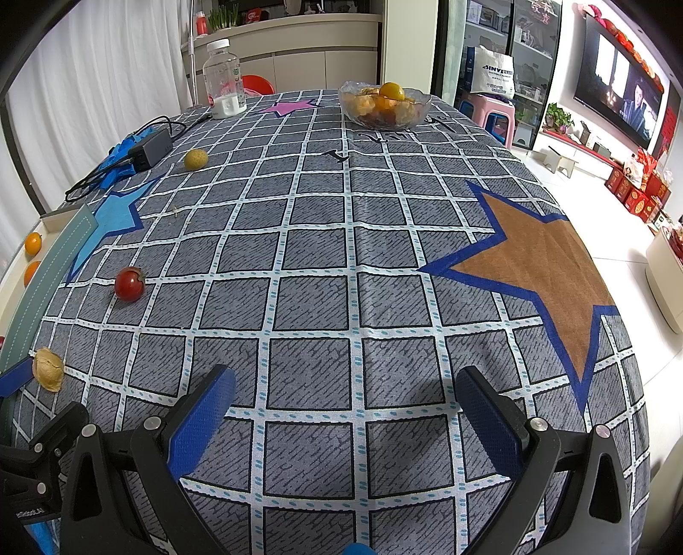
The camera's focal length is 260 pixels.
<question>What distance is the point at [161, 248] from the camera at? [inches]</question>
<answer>6.4in.</answer>
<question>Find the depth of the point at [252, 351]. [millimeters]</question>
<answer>118mm.</answer>
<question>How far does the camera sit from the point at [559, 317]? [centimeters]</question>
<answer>12.1cm.</answer>
